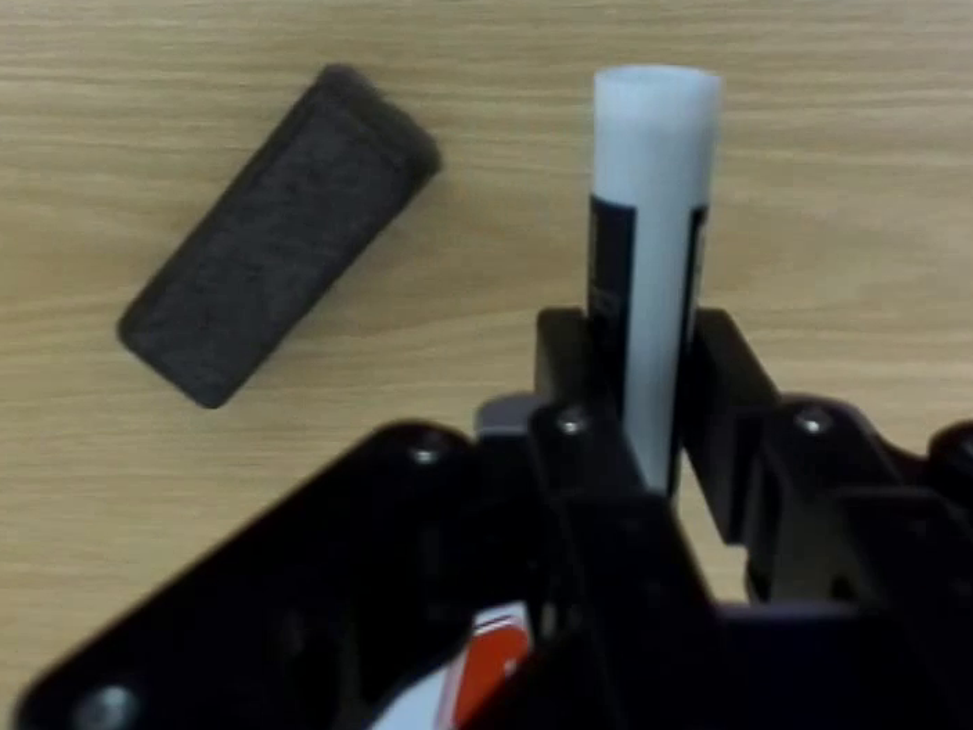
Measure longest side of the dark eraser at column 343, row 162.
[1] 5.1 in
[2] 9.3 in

1

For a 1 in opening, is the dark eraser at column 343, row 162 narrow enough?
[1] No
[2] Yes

1

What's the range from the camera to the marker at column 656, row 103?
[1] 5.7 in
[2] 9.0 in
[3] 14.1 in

1

